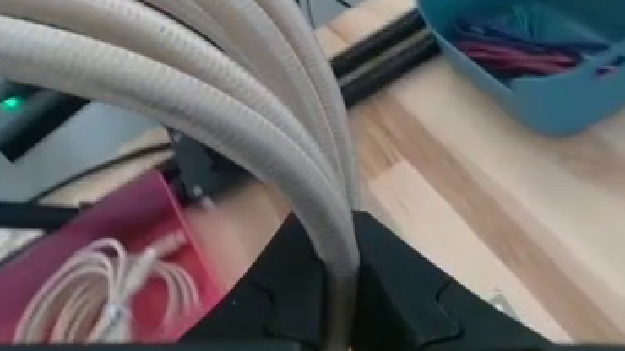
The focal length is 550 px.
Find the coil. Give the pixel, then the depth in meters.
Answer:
(59, 19), 0.067 meters

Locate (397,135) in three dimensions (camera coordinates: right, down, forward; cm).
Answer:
(8.4, -4.0, 55.6)

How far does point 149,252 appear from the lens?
0.52 m

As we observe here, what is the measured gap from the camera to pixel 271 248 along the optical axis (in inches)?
3.44

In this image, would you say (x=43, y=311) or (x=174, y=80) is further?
(x=43, y=311)

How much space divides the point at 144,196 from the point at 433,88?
1.054ft

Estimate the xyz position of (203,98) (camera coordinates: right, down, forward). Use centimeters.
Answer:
(-1.3, -0.9, 6.7)

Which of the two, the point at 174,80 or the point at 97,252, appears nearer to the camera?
the point at 174,80

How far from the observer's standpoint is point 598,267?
0.40 metres

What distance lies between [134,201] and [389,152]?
10.40 inches

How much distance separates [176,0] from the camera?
81 mm

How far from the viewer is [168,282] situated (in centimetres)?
50.6

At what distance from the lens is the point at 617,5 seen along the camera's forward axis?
0.49 m

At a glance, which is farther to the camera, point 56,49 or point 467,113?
point 467,113

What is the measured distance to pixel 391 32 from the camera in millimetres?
650

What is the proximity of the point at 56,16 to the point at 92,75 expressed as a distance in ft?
0.04

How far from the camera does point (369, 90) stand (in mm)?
612

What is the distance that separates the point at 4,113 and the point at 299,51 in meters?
0.84
